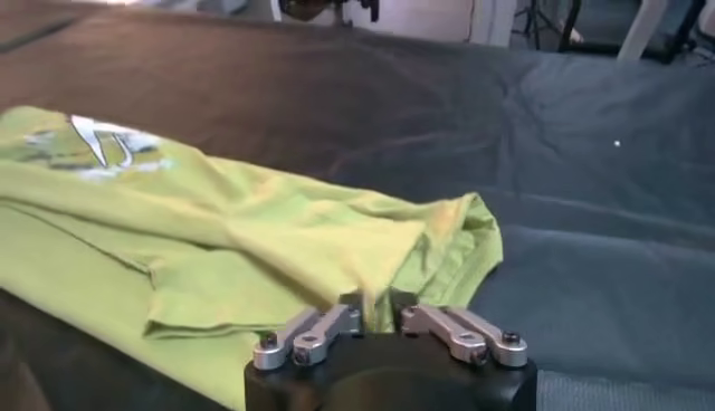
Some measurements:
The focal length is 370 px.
**Pixel x=488, y=229 further away than pixel x=539, y=32? (Y/N)**
N

**How far off is pixel x=162, y=341 from whoever took this picture? Roughly is fine. Answer in a sentence.**
The depth is 0.26 m.

**Pixel x=644, y=24 vs pixel x=53, y=261, which is nearer the lens? Answer in a sentence.**
That would be pixel x=53, y=261.

**How much distance separates the camera from pixel x=26, y=216? Roughly is fine. Tell me briefly.**
Close to 0.35 m.

**Please give distance of pixel x=488, y=229 from pixel x=539, y=32. Roughly is fine. Tell me briefly.**
roughly 2.41 m

**Find the distance between pixel x=378, y=201 and the camera. Roughly is fine. Answer in a sentence.**
It's roughly 0.32 m from the lens.

**How far off is pixel x=378, y=201 from pixel x=53, y=261? Roughly is fine. Tell me briefly.**
Roughly 0.28 m in a straight line.

